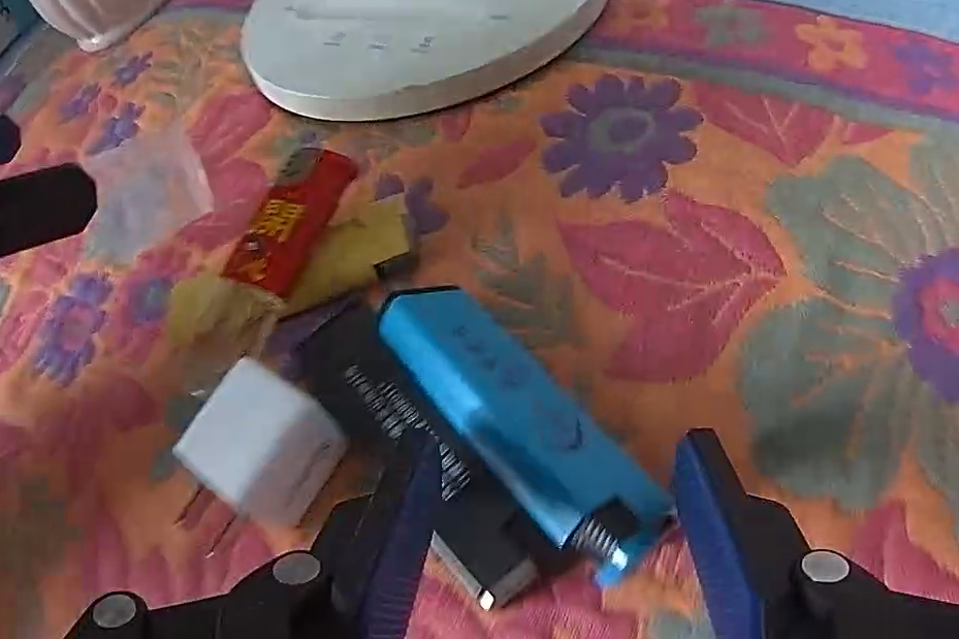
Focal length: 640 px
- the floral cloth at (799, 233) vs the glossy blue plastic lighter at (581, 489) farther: The floral cloth.
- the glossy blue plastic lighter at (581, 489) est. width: 2.2 cm.
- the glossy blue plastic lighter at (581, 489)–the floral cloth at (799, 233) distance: 9.5 cm.
